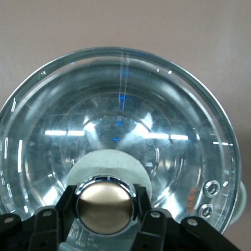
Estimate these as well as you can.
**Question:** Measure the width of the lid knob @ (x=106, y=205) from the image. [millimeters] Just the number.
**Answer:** 39

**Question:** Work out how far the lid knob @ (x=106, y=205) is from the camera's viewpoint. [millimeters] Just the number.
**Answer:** 141

